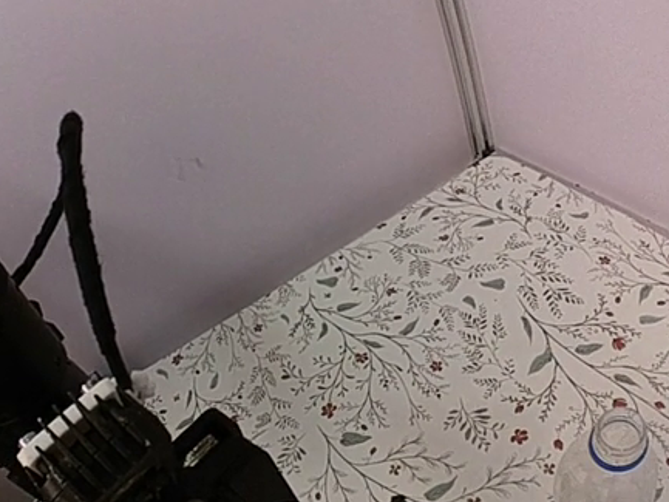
Not the pixel distance, the real one: how far is point 30,84 from point 274,45? -> 31.2 cm
I'd like to know which is nearer the camera: point 365,207 or point 274,45. -> point 274,45
Depth estimate for point 30,84, please. -> 51.9 cm
distance from camera to point 357,352? -> 60.9 cm
